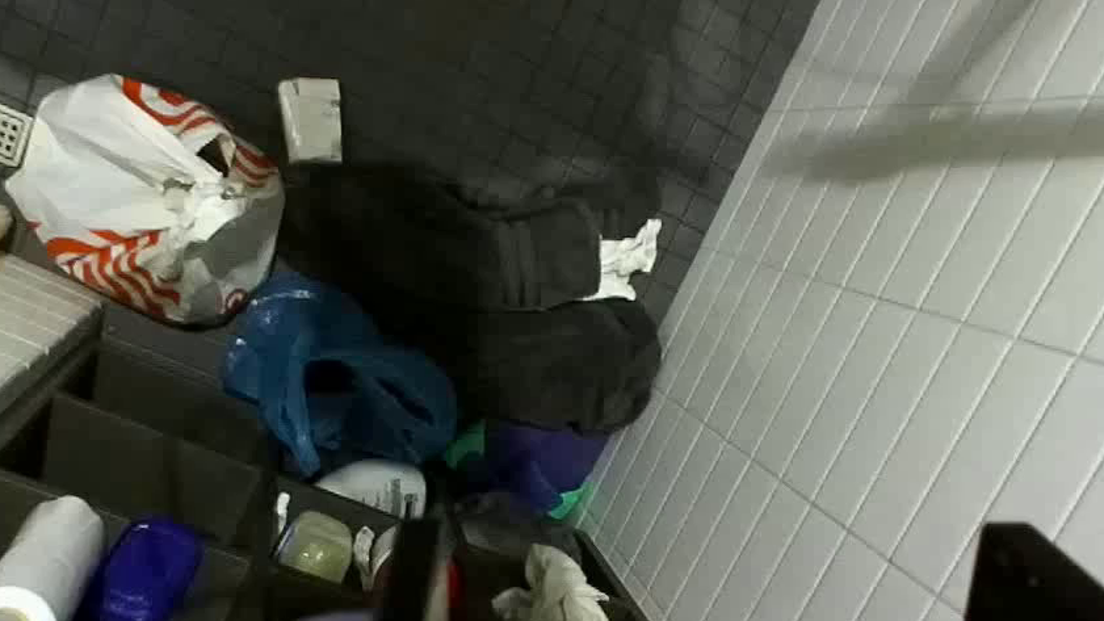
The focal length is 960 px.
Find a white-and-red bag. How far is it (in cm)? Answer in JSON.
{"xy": [137, 248], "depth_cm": 123.8}
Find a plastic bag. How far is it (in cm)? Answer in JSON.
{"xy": [347, 389], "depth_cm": 132.0}
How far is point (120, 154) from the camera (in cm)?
119.5
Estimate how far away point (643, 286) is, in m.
1.632
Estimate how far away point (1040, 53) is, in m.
1.008
